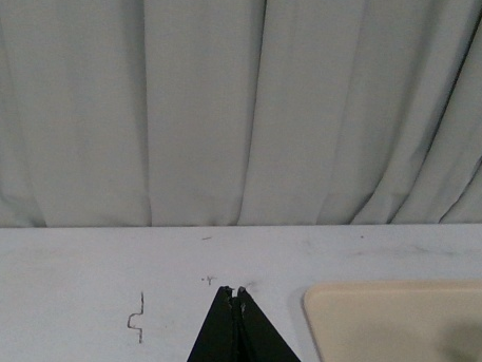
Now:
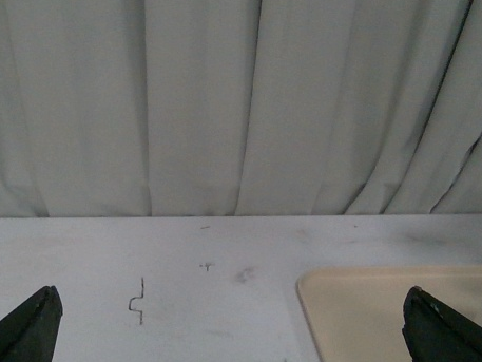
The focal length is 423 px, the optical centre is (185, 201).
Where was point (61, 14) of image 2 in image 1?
[57, 19]
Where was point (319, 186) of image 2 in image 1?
[324, 195]
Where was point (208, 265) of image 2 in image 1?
[210, 278]
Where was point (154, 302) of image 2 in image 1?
[154, 319]
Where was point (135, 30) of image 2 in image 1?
[134, 35]
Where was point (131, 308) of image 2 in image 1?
[130, 326]
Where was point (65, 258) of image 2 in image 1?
[62, 270]
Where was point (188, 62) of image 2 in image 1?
[189, 69]
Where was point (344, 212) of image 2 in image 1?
[350, 222]
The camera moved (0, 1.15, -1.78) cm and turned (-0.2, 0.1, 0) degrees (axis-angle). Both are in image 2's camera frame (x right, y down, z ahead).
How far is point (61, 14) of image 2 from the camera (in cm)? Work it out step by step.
In image 1: (57, 19)
Lens distortion: small
Corrected for the turn = (57, 19) rotated by (0.2, -0.1, 0) degrees = (56, 17)
Disparity in x = 56 - 61 = -5 px, too small to triangulate
Estimated depth: about 42.1 cm
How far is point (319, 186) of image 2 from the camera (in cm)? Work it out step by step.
In image 1: (324, 195)
Lens distortion: small
Corrected for the turn = (324, 195) rotated by (0.2, -0.1, 0) degrees = (323, 194)
Disparity in y = 194 - 186 = 8 px, too small to triangulate
Estimated depth: about 56.5 cm
